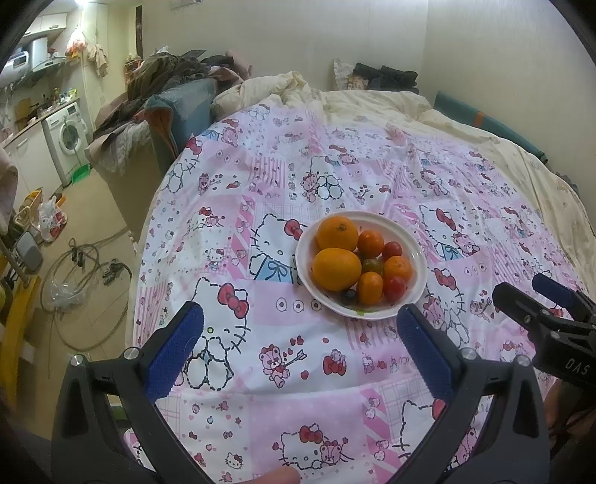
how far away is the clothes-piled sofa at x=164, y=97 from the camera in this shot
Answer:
approx. 32.5 centimeters
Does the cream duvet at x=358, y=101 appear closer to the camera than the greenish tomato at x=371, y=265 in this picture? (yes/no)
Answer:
no
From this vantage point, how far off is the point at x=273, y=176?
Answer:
approx. 46.2 centimeters
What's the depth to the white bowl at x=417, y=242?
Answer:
approx. 33.6 centimeters
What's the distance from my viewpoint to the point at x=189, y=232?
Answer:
approx. 34.1 centimeters
